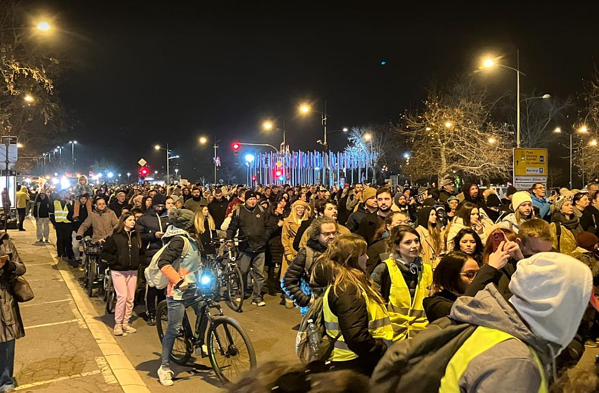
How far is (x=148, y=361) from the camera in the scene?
676cm

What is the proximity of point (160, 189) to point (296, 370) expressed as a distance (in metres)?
20.0

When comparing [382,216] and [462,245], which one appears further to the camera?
[382,216]

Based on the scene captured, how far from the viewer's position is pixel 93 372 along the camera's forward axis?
6.16 m

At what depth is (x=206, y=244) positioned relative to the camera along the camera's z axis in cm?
1061

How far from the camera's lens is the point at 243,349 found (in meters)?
5.52

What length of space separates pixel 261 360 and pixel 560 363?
3701 mm

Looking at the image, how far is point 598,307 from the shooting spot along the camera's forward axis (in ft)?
18.2

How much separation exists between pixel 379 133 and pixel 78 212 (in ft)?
167

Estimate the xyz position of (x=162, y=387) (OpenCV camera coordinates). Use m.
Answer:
(-1.52, 2.13, 5.86)

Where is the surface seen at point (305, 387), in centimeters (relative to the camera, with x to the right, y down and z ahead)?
(2, 63, 174)

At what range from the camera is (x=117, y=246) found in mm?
8250

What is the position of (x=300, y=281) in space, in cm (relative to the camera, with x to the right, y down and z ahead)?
(1, 99, 616)

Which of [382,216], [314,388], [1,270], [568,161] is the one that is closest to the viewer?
[314,388]

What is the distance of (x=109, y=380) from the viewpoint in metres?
5.92

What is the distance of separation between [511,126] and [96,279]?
39.7 m

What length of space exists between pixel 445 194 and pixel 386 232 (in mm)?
5827

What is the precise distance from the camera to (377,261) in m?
6.23

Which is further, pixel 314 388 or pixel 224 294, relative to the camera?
pixel 224 294

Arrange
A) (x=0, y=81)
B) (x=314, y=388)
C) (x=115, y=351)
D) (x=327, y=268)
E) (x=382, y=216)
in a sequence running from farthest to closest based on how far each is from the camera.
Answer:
(x=0, y=81), (x=382, y=216), (x=115, y=351), (x=327, y=268), (x=314, y=388)

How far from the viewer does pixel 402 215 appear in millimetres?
6465

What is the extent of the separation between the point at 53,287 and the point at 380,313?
371 inches

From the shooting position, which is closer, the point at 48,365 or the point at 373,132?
the point at 48,365
